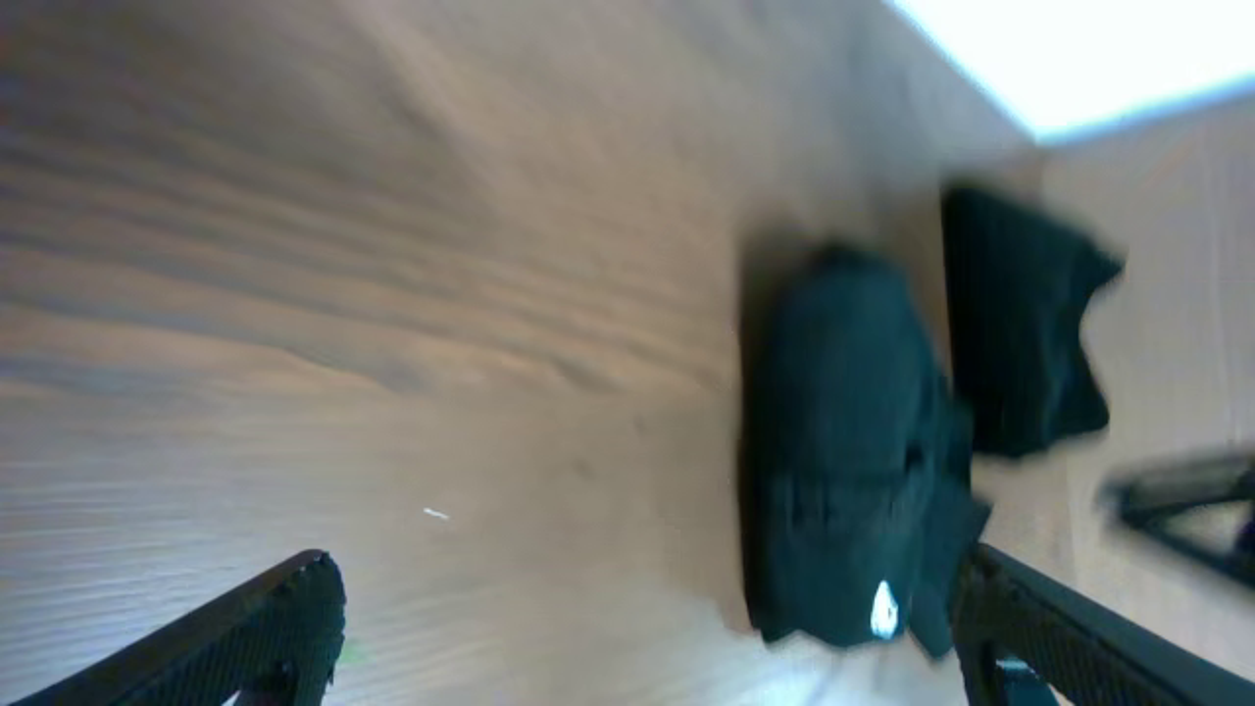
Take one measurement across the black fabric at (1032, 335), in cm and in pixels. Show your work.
Actual size ≈ 22.7 cm
Edge pixels: (1032, 210), (1032, 452)
Apparent size = 452 - 210 = 242 px
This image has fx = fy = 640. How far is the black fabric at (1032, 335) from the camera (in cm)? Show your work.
Depth = focal length * actual size / apparent size = 640 * 22.7 / 242 = 60.0 cm
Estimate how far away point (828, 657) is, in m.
0.41
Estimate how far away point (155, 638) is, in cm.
6.7
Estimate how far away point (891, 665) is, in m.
0.47
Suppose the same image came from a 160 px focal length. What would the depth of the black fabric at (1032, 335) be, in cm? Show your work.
Depth = focal length * actual size / apparent size = 160 * 22.7 / 242 = 15.0 cm
